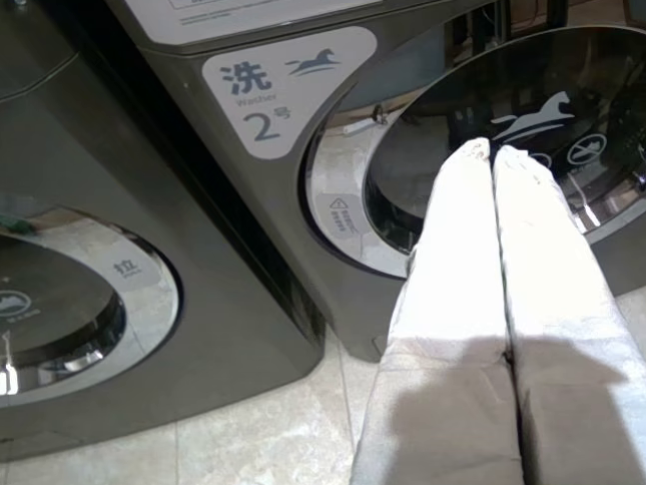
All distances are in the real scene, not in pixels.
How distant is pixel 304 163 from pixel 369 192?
100mm

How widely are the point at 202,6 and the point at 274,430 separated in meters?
0.930

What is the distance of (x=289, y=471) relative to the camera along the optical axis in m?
1.233

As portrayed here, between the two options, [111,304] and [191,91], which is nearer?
[191,91]

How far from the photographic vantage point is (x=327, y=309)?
1.044m

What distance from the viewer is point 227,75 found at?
57.0 centimetres

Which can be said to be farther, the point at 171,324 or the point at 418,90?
the point at 171,324

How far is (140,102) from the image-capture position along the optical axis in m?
0.670

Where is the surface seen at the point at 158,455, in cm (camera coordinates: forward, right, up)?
(130.9, -29.9, -39.5)

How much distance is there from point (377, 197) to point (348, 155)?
10.7 centimetres

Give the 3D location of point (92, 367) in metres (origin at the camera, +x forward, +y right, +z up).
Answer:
(1.014, -0.323, -0.177)

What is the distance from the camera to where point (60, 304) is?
0.888m

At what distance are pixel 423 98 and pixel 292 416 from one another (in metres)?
0.803

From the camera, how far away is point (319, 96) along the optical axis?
0.603m

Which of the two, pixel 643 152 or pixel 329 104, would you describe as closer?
pixel 329 104

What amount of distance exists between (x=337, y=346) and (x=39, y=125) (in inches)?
32.04

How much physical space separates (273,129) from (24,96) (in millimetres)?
205

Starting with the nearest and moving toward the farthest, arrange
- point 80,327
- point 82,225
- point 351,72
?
point 351,72 → point 82,225 → point 80,327

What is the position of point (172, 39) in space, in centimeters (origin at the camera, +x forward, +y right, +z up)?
(53.4, -11.6, 15.9)

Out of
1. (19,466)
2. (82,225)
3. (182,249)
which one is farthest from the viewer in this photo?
(19,466)

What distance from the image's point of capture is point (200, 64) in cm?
55.6

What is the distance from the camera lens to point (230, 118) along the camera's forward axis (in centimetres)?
62.1

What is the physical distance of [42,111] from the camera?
0.596 meters
